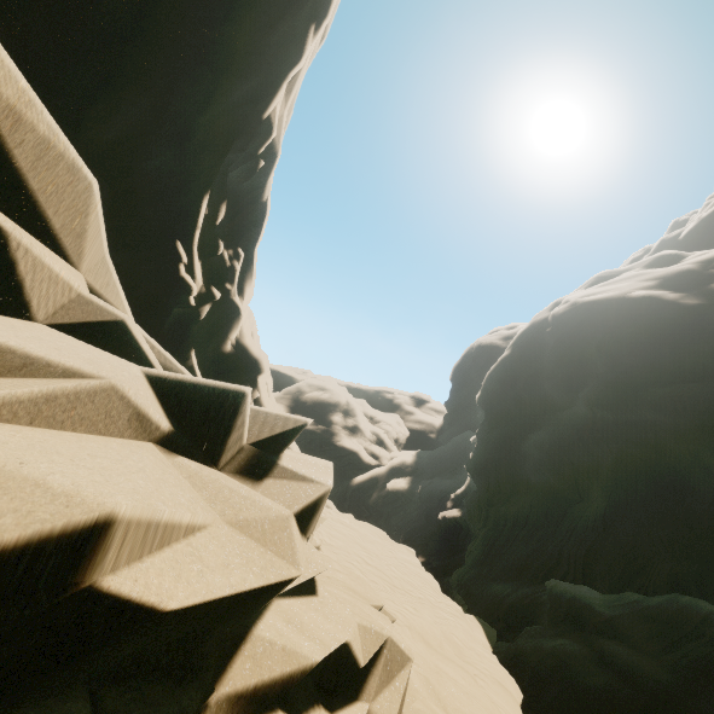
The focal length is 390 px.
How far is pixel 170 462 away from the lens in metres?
1.54

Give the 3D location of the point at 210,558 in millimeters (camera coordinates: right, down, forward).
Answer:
(-462, 642, 1234)

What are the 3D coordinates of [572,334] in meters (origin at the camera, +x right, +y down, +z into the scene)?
(18.85, -1.96, 33.37)

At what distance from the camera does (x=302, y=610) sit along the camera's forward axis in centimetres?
225

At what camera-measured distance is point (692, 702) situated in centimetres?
1168

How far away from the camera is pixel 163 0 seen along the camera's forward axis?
30.6 ft

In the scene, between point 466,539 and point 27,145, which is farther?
point 466,539

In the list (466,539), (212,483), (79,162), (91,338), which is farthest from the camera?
(466,539)

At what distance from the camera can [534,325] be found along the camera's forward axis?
41.3 metres

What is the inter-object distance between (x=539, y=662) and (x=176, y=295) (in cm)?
2044

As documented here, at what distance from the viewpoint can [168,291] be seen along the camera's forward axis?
15193mm

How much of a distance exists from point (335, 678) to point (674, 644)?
18.9m

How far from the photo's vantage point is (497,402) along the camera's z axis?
44.3m

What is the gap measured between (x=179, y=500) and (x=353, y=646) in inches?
69.0

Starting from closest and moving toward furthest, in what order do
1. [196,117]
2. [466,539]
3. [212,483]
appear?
[212,483] < [196,117] < [466,539]

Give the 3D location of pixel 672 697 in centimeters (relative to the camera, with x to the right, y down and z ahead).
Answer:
(1009, 1091, 1201)

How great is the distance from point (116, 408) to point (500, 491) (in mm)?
42339

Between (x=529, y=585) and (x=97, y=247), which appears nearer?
(x=97, y=247)

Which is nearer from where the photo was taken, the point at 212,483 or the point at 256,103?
the point at 212,483

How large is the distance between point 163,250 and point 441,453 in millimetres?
66266

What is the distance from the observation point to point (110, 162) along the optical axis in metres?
11.9

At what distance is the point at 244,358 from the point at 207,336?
3.64 metres

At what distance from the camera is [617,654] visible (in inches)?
551
